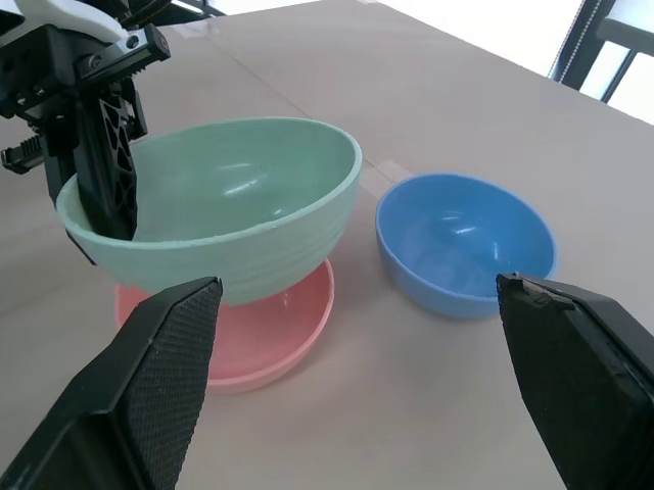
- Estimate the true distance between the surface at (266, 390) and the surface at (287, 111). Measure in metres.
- ~0.353 metres
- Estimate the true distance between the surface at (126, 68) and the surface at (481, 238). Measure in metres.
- ~0.294 metres
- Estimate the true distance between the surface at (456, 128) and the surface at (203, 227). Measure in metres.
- ~0.363 metres
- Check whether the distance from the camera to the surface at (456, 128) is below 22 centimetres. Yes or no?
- no
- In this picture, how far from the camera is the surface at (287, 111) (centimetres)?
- Its depth is about 49.7 centimetres.
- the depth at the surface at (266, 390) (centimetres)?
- The surface at (266, 390) sits about 25.5 centimetres away.
